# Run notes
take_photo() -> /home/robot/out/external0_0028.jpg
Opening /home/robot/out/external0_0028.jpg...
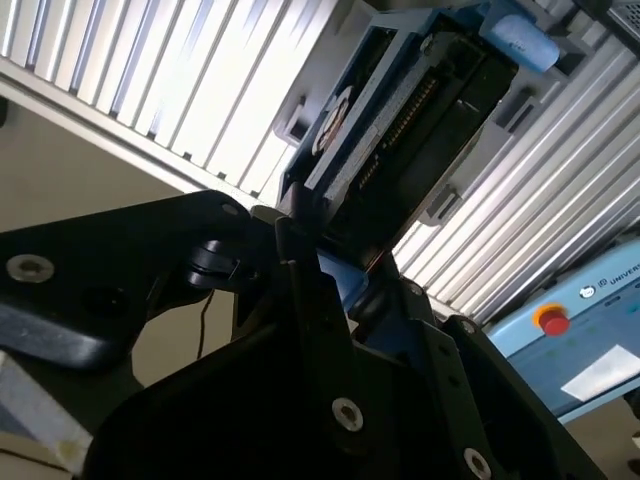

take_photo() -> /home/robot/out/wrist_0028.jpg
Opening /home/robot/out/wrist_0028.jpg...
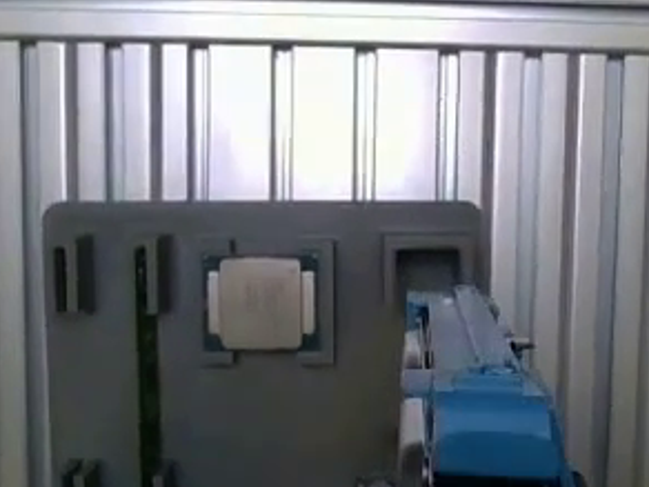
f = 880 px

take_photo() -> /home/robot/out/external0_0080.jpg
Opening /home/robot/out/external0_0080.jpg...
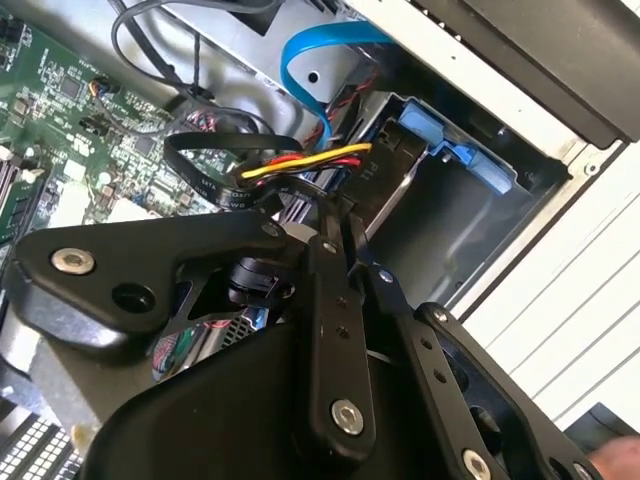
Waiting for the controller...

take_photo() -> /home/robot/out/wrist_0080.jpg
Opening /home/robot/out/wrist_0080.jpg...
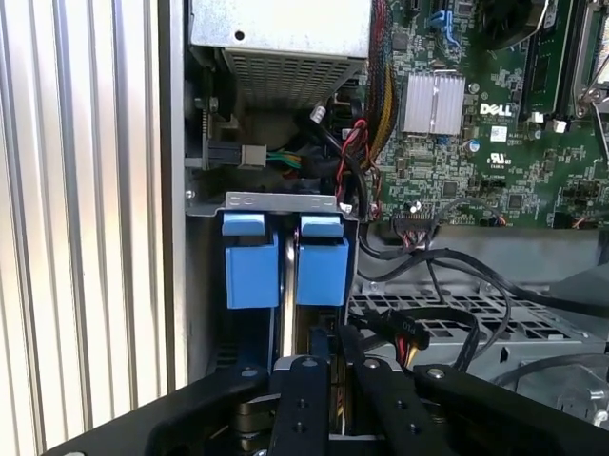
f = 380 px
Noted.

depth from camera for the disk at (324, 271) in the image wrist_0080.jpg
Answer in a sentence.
I'd estimate 0.158 metres.
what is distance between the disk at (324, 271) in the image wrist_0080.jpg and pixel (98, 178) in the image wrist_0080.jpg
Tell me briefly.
0.225 metres
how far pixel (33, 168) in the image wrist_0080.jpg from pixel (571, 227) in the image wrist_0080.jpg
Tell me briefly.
Somewhere around 0.431 metres.
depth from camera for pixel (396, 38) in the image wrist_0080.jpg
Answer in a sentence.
I'd say 0.273 metres.
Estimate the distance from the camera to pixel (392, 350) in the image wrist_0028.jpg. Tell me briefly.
0.415 metres.
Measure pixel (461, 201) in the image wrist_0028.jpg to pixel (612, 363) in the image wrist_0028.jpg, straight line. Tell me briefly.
Roughly 0.109 metres.
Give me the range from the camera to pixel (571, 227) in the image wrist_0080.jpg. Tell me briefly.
Somewhere near 0.306 metres.
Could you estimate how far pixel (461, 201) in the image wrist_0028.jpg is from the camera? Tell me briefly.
0.410 metres, roughly.
